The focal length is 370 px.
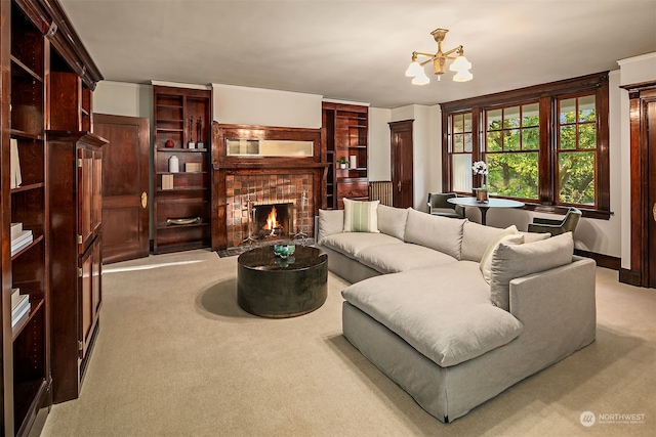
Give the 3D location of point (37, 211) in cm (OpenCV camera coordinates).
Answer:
(-159, -4, 204)

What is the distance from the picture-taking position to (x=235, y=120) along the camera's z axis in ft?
19.7

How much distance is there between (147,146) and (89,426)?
4320 millimetres

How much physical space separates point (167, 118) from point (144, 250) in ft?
7.00

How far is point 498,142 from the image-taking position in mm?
6637

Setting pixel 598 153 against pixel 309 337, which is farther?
pixel 598 153

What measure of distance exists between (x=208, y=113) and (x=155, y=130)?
0.91 meters

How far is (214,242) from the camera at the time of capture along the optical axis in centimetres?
599

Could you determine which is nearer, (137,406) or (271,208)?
(137,406)

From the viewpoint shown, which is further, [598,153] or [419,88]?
[419,88]

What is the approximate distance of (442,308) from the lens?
226cm

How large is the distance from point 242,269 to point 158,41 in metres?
2.53

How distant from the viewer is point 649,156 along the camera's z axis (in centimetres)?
411

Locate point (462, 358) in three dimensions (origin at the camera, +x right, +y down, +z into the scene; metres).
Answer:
(0.70, 0.73, 1.93)

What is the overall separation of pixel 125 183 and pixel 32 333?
12.0 ft

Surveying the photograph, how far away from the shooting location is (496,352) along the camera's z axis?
6.95 feet

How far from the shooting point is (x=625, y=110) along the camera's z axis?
14.5ft

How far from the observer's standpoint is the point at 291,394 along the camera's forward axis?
220 cm

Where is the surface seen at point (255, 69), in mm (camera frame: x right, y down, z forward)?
(-948, -1963, 4898)

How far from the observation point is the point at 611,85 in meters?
4.94

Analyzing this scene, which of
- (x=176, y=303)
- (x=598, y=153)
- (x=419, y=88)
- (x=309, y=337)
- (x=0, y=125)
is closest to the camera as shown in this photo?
(x=0, y=125)

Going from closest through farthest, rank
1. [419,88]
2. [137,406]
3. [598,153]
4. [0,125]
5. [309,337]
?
[0,125] < [137,406] < [309,337] < [598,153] < [419,88]

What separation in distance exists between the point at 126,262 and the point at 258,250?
96.5 inches
